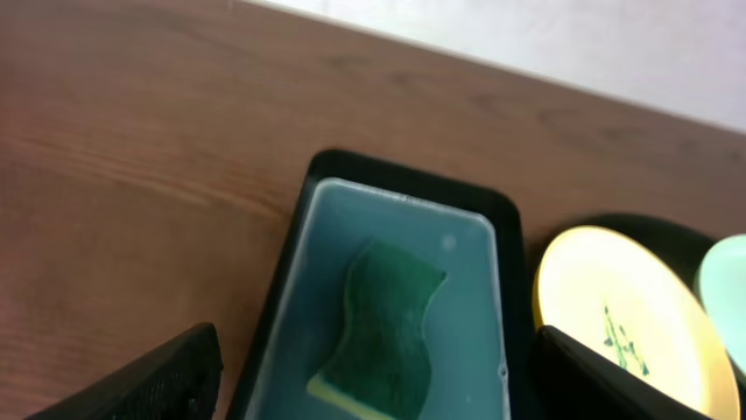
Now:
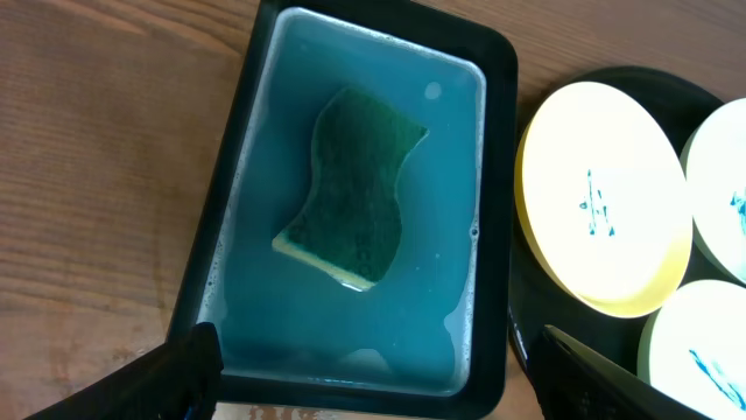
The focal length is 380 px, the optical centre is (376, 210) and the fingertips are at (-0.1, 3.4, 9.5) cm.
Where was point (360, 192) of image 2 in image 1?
[390, 332]
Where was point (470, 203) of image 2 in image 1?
[494, 343]
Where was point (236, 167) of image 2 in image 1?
[276, 312]
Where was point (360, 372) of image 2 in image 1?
out of view
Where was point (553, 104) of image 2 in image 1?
[558, 248]
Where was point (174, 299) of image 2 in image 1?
out of view
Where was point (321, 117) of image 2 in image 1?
[353, 266]
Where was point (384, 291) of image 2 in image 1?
out of view
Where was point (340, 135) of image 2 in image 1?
[370, 282]
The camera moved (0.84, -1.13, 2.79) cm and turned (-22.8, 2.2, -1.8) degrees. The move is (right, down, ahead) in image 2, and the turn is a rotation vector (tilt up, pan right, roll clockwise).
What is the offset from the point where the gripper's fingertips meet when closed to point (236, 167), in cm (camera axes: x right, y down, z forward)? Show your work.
In image 1: (276, 312)
Lens distortion: small
With the camera's turn undone = (276, 312) rotated by (22.8, -2.2, 1.8) degrees = (262, 155)
Shift in x = 262 − 236 = 26 px
Pixels from centre = 262 − 376 = -114 px
Depth = (focal length × move right − pixels from centre × move ahead) ÷ shift = (380 × 0.84 − (-114) × 2.79) ÷ 26 = (319.2 − (-318.06)) ÷ 26 = 637.26 ÷ 26 = 24.5 cm
Right of the camera = (x − centre x) × depth ÷ focal length = (236 − 376) × 24.5 ÷ 380 = -9.0 cm
Down from the camera = (y − centre y) × depth ÷ focal length = (167 − 210) × 24.5 ÷ 380 = -2.8 cm
From the fingertips = (right, down, depth) − fingertips = (-9.0, -2.8, 24.5) − (-0.1, 3.4, 9.5) = (-8.9, -6.2, 15.0) cm
Would the fingertips close on that exact spot? no
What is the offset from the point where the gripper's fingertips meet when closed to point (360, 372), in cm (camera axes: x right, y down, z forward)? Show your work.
In image 1: out of view, so can't triangulate
Depth ≈ 23.4 cm
Right of the camera = (x − centre x) × depth ÷ focal length = (360 − 376) × 23.4 ÷ 380 = -1.0 cm
Down from the camera = (y − centre y) × depth ÷ focal length = (372 − 210) × 23.4 ÷ 380 = 10.0 cm
From the fingertips = (right, down, depth) − fingertips = (-1.0, 10.0, 23.4) − (-0.1, 3.4, 9.5) = (-0.9, 6.6, 13.9) cm
Would the fingertips close on that exact spot? no
